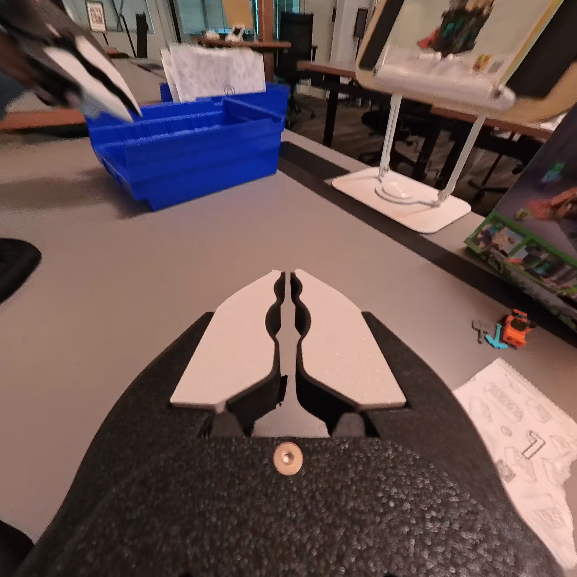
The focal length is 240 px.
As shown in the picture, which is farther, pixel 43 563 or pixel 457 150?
pixel 457 150

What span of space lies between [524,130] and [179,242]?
1.534 meters

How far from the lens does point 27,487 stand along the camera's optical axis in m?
0.158

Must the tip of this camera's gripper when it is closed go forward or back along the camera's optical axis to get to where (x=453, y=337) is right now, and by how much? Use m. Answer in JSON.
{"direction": "forward", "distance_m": 0.108}

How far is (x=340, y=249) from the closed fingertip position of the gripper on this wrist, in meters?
0.222

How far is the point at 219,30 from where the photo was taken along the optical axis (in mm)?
4762

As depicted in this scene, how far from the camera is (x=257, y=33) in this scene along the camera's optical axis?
12.022 ft

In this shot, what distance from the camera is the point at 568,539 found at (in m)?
0.150

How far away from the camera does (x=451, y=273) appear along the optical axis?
32.1 cm

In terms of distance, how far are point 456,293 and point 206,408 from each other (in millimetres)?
327

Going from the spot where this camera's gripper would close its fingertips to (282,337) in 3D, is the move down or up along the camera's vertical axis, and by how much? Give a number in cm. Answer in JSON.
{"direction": "down", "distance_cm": 5.8}

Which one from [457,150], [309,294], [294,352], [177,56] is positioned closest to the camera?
[309,294]

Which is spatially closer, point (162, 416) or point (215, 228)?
point (162, 416)

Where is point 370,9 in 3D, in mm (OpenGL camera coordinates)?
(1329, 4533, -3928)

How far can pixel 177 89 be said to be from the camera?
605 millimetres

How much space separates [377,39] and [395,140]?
6.650 feet

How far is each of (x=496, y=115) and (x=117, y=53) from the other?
3054mm

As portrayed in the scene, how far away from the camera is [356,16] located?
12.908ft

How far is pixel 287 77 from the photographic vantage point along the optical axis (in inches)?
134.13

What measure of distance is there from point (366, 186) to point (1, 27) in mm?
536

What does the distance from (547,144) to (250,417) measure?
0.401m

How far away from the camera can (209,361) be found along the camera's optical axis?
0.075 metres

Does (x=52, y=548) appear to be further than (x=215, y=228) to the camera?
No

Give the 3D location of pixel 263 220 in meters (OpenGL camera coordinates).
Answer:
(-0.041, 0.110, -0.392)

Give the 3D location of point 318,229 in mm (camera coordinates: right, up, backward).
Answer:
(47, 94, -382)

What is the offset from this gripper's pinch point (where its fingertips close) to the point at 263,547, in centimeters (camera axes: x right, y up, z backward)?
(-0.4, -5.0, 10.5)

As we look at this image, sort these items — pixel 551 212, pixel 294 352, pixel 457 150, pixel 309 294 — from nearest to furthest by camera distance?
pixel 309 294 < pixel 294 352 < pixel 551 212 < pixel 457 150
